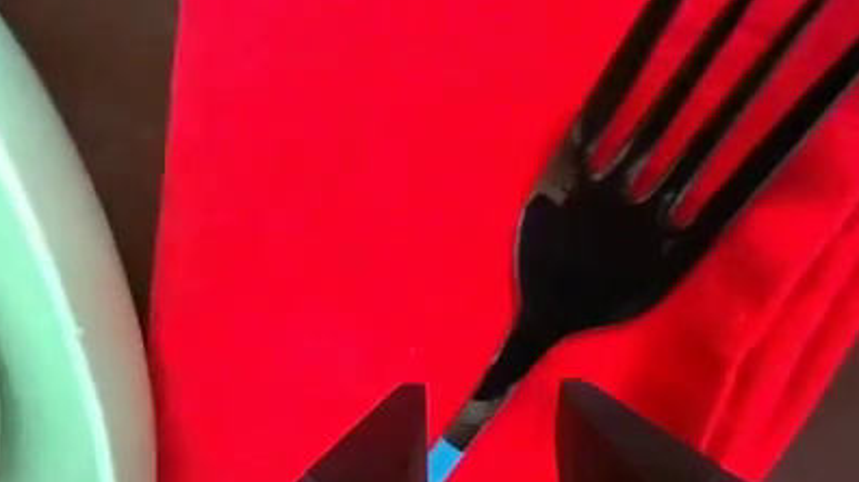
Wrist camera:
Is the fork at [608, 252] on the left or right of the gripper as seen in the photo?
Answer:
right
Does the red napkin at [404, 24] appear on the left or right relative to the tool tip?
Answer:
left
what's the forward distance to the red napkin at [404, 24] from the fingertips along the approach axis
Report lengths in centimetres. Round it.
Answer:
2
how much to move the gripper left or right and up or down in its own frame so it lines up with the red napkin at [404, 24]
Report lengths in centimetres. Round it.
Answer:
left by 1, up by 6
